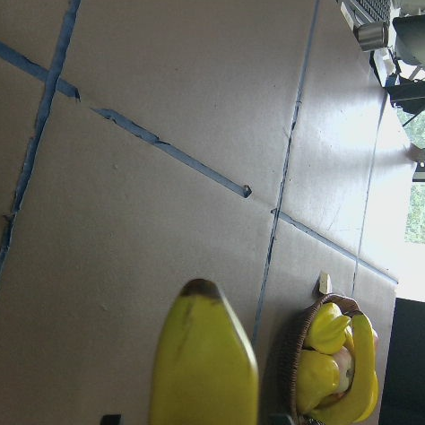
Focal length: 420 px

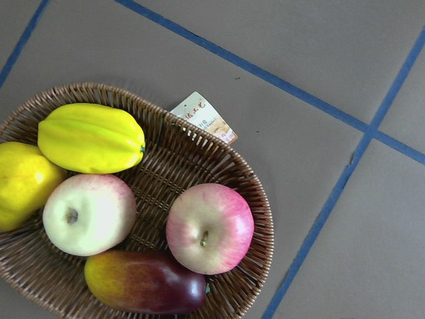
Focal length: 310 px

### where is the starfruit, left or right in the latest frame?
Left

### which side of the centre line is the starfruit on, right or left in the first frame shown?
Right

